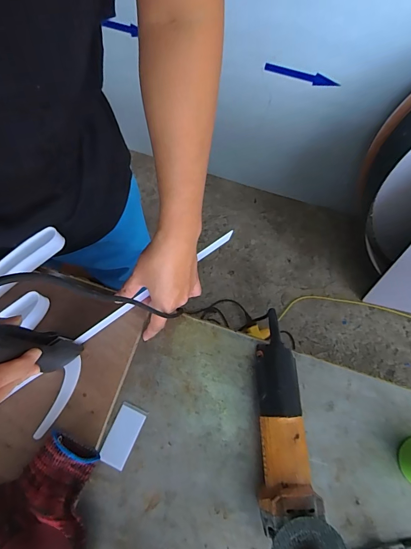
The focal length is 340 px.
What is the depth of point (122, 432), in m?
0.479
